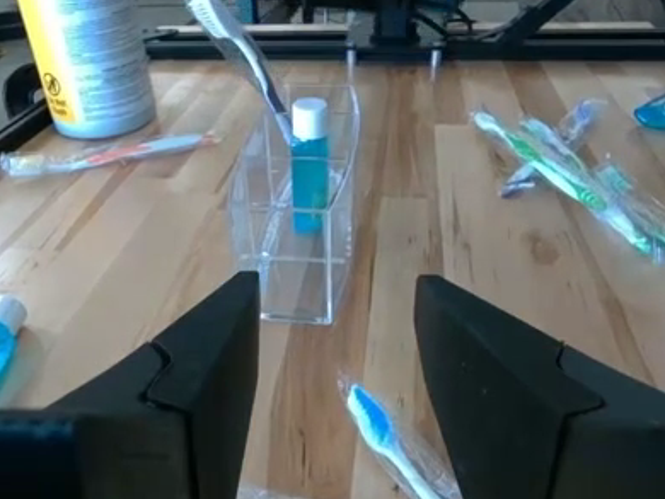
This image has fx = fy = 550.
Suppose one were moved onto the camera's line of sight to the other, both keeping their distances. Which of the white cap @ (311, 106) or the toothbrush @ (369, 412) would do the blocking? -> the toothbrush
If a photographer sorted just the white cap @ (311, 106) and the toothbrush @ (369, 412) into near and far layers, would the toothbrush @ (369, 412) go in the background or the foreground? -> the foreground
Reading the image line by line, starting at the top like a page of text, which of the toothbrush @ (369, 412) or the white cap @ (311, 106) comes later? -> the toothbrush
